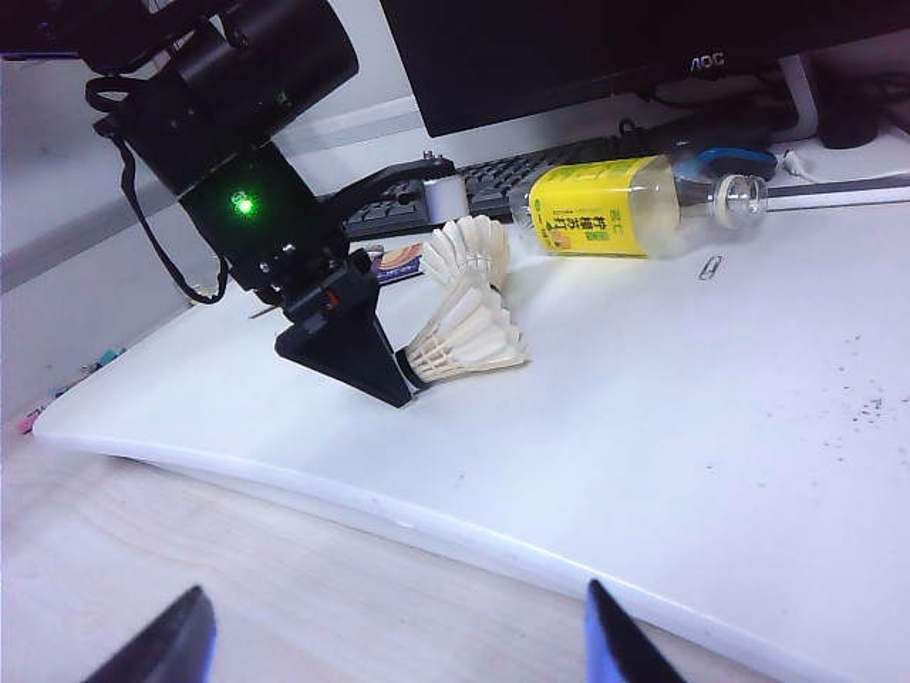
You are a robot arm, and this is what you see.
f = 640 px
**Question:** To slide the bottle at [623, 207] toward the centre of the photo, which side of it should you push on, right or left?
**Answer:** right

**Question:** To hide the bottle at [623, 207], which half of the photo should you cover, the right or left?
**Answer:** right

